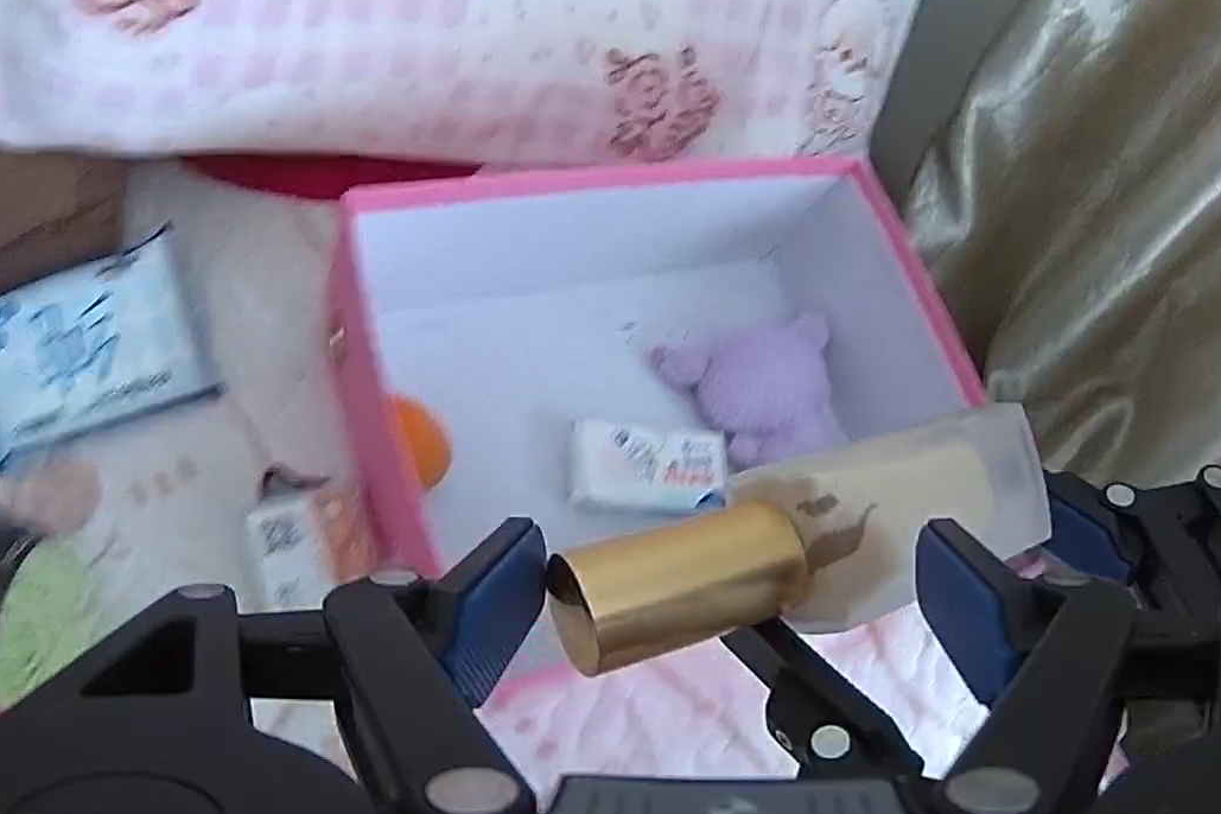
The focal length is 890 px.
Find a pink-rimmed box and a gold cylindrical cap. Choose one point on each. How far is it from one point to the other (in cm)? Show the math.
Pink-rimmed box: pixel (504, 300), depth ≈ 46.9 cm
Gold cylindrical cap: pixel (662, 590), depth ≈ 14.1 cm
Difference across the image ≈ 12.4 cm
Depth difference = 46.9 − 14.1 = 32.8 cm
Distance = √(difference across the image² + depth difference²) = √(12.4² + 32.8²) = 35.1 cm
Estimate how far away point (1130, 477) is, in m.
0.792
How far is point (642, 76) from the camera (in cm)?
50.4
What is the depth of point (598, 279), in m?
0.499
